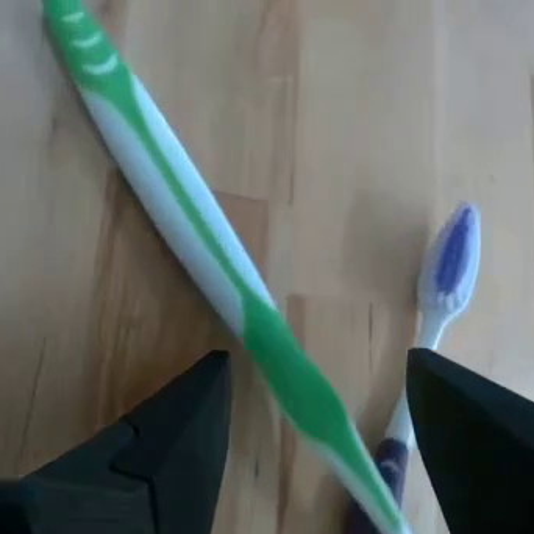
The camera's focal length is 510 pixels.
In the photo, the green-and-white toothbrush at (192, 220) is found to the left of the gripper.
